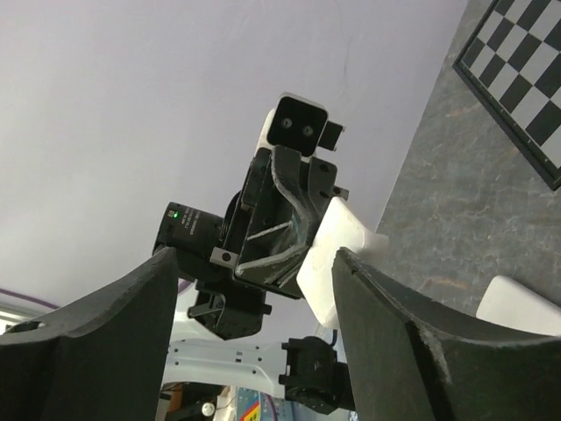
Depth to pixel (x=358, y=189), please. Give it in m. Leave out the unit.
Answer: 0.796
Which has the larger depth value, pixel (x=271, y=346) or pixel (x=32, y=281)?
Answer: pixel (x=32, y=281)
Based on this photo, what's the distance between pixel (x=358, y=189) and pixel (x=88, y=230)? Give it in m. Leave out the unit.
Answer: 0.574
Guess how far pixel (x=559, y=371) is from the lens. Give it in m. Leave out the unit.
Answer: 0.043
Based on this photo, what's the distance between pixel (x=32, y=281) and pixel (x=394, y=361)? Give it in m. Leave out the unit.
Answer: 0.926
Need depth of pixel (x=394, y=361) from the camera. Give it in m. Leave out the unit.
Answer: 0.084
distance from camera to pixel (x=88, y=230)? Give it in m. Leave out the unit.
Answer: 0.778
